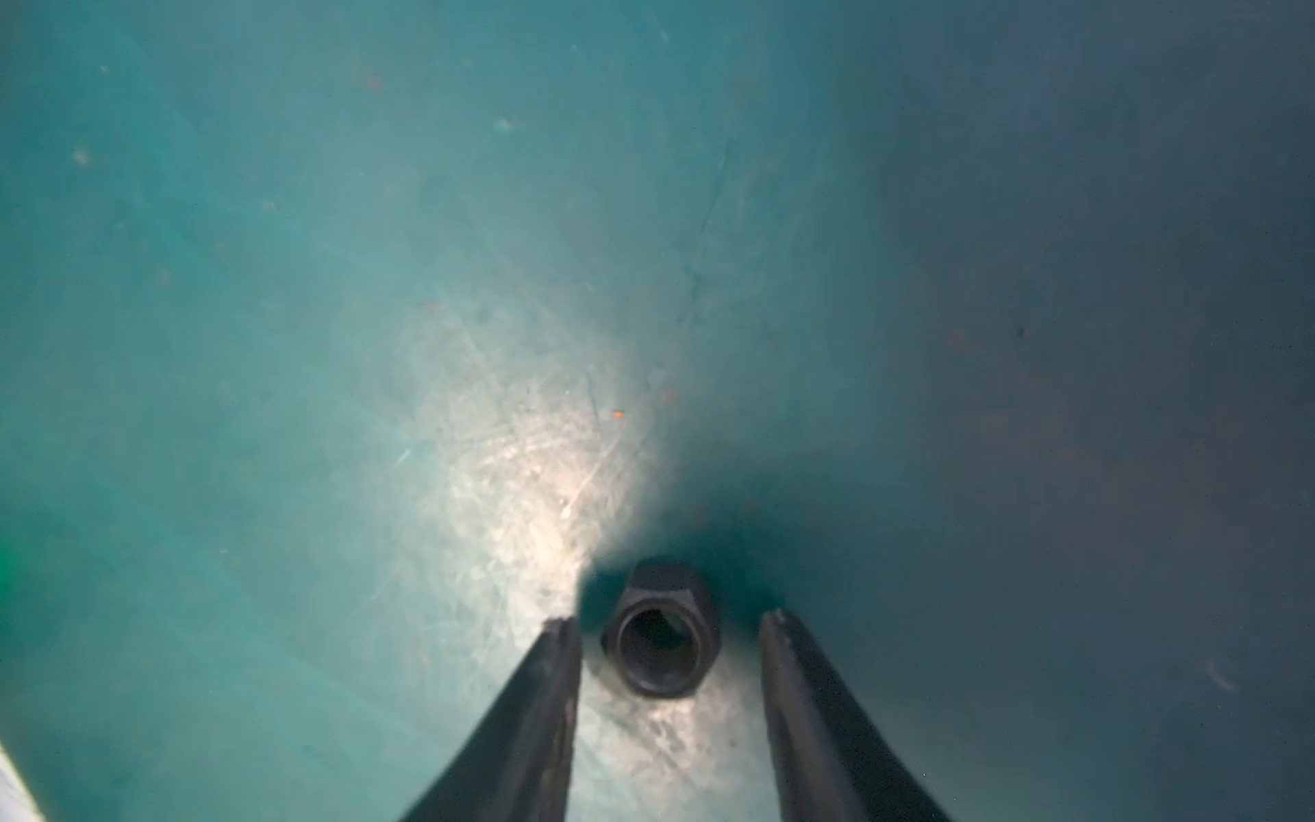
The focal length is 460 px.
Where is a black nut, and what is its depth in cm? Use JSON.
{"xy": [664, 626], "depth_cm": 9.5}
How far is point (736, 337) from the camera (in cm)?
9.0
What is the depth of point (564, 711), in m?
0.086
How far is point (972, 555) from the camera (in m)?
0.089
